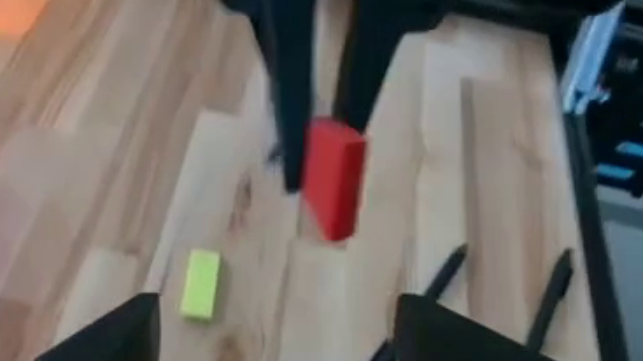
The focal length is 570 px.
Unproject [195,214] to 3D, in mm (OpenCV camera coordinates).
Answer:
(-92, 25, 405)

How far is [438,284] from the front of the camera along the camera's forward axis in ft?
1.358

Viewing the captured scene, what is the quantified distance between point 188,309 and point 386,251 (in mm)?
153

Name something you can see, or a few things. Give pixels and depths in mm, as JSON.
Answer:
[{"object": "yellow eraser", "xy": [200, 284], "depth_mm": 370}]

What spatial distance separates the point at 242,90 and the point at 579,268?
302 mm

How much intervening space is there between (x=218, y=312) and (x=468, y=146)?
0.268 m

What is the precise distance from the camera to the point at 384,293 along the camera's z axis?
406mm

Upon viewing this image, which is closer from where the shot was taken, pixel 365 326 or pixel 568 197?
pixel 365 326

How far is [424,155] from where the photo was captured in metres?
0.496

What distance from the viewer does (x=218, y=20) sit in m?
0.537

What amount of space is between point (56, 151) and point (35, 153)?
0.61 inches

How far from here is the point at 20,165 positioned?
1.289 feet

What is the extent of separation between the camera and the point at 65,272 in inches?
13.96

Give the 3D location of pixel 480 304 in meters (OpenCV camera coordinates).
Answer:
(0.112, 0.089, 0.420)

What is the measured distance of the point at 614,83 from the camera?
0.677 meters

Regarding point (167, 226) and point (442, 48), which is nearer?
point (167, 226)

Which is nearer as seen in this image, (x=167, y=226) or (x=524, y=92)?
(x=167, y=226)

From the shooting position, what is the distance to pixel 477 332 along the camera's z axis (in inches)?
3.63
